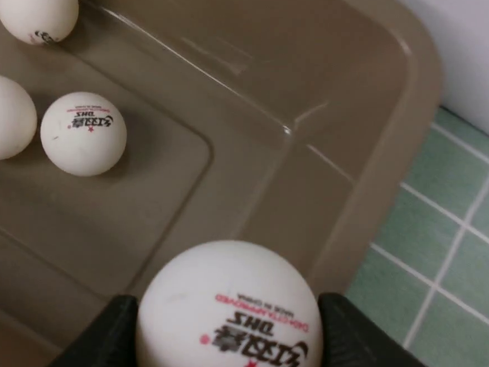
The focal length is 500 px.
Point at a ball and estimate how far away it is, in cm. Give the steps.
Pixel: (229, 327)
Edges: (138, 317), (319, 317)
Size in pixels = 319 - 138 = 181 px
True size ≈ 3.6 cm
Distance from the camera = focal length · true size / size in pixels = 500 · 3.6 / 181 = 9.9 cm
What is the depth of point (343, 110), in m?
0.234
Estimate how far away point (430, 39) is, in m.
0.202
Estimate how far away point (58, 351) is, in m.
0.240
